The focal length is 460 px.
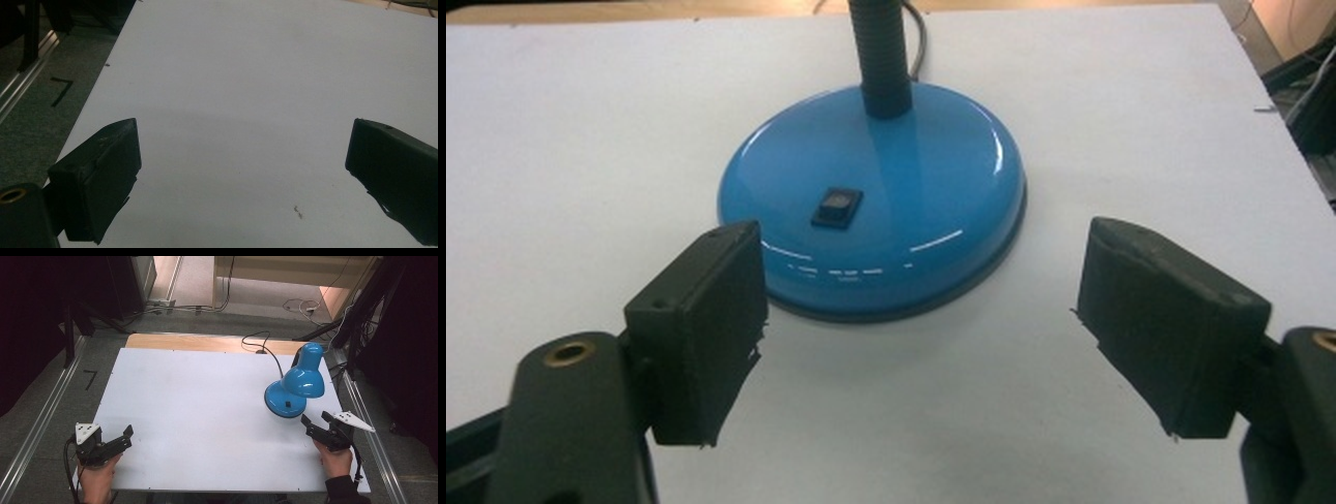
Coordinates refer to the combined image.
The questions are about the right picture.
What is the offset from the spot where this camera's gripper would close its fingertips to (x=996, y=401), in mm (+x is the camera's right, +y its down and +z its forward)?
(27, 44, 42)

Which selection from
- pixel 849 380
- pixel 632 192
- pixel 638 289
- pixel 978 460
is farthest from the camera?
pixel 632 192

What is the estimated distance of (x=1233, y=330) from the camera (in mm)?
68

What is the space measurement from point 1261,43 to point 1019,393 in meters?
1.83

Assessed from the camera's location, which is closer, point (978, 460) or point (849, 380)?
point (978, 460)

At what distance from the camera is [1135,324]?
0.08 metres

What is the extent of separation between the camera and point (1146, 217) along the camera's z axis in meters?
0.20

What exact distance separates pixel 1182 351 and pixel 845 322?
12.4 centimetres

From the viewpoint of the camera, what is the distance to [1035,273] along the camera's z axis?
0.18m

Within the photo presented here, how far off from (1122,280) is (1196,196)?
15.1 centimetres

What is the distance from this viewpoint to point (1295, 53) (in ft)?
4.21

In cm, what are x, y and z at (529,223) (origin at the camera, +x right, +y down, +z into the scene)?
(-19.4, -1.5, 24.3)

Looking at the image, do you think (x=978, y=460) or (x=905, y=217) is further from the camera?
(x=905, y=217)

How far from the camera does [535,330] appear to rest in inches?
7.70

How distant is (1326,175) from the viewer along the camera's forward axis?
1.02 metres

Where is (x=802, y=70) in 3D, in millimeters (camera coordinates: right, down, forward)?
(-61, -126, 316)

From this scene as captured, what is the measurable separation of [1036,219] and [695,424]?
0.557 ft

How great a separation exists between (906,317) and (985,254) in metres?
0.04

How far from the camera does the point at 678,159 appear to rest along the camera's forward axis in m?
0.27

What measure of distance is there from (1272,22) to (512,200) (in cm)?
194.5

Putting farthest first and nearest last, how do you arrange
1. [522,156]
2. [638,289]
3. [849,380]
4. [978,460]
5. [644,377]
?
1. [522,156]
2. [638,289]
3. [849,380]
4. [978,460]
5. [644,377]

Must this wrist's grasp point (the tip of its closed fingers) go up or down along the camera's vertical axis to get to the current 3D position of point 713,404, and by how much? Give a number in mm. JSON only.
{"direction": "down", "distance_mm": 19}

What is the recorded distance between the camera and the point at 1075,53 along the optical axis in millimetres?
291

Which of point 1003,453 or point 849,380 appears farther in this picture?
point 849,380

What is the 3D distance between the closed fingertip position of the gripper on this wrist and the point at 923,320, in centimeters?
6.9

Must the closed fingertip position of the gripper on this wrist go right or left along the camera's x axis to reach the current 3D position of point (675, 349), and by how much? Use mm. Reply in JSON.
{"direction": "left", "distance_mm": 41}

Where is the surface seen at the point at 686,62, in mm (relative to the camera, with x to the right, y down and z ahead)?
(-156, -145, 347)
